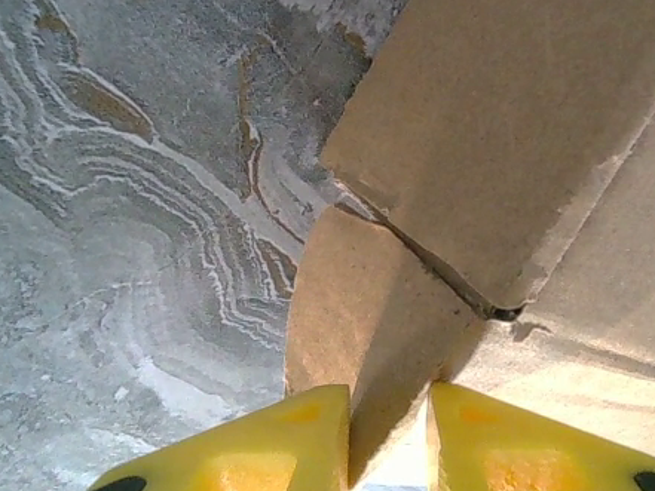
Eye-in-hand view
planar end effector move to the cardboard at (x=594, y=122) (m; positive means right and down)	(+0.030, -0.045)
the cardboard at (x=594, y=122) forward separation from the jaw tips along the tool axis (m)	0.011
